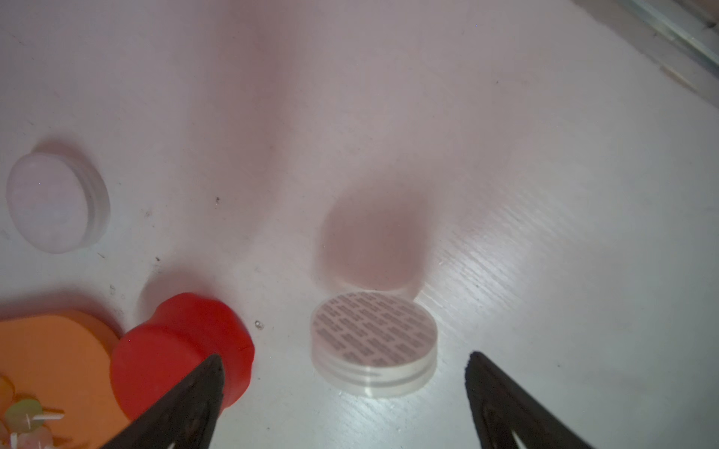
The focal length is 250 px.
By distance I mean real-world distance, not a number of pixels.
What's the spatial distance between the point at (634, 70) and the point at (48, 56)? A rough figure will do. Answer: ~30cm
Between the point at (442, 78) and the point at (552, 164), what's the distance? A rough figure will do. Answer: ~6cm
Estimate the distance between the camera and the point at (48, 56). A rough figure will do. Answer: ~15cm
In this picture, how far from the camera is the point at (634, 70)? A rough figure will do. Answer: ~11cm
How far off is the point at (442, 78) from whoever took this picture? A rough figure will do. Answer: ~12cm
Depth-wise, the point at (269, 434) or the point at (300, 238): which comes first? Answer: the point at (300, 238)
